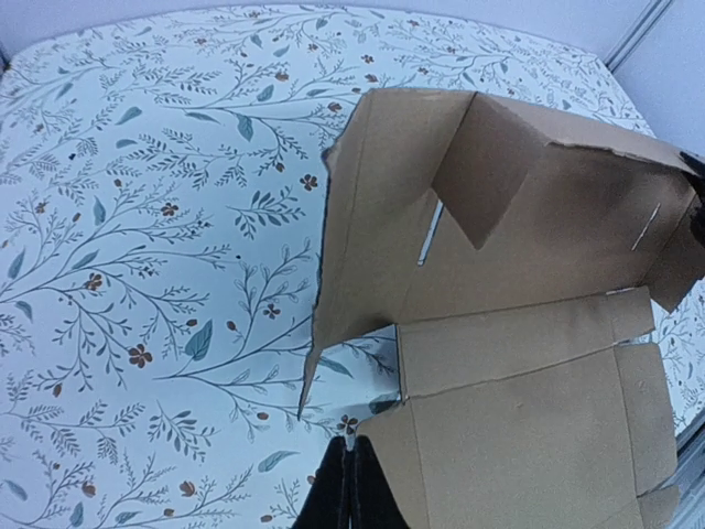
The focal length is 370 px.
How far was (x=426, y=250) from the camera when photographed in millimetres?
235

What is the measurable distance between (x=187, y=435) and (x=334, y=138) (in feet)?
0.978

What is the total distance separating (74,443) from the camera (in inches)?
8.16

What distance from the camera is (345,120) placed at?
376 mm

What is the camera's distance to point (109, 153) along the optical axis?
30.7 centimetres

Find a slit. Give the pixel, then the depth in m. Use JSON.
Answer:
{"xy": [430, 234], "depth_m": 0.224}

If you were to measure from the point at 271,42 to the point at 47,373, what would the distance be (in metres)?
0.432

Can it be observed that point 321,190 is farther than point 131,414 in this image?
Yes

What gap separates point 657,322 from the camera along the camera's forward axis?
0.366 metres

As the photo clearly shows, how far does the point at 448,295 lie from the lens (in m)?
0.279

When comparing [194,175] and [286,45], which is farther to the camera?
[286,45]

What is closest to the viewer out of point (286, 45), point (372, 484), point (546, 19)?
point (372, 484)

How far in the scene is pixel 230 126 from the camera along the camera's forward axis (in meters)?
0.345

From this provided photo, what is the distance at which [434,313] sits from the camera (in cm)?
29.1

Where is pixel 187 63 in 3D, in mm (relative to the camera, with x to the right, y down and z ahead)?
(-189, -229, 372)

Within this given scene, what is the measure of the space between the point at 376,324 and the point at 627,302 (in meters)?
0.305

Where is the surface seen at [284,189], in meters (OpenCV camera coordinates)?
(-0.058, -0.063, 0.329)

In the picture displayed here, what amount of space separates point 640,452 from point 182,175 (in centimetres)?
54.6
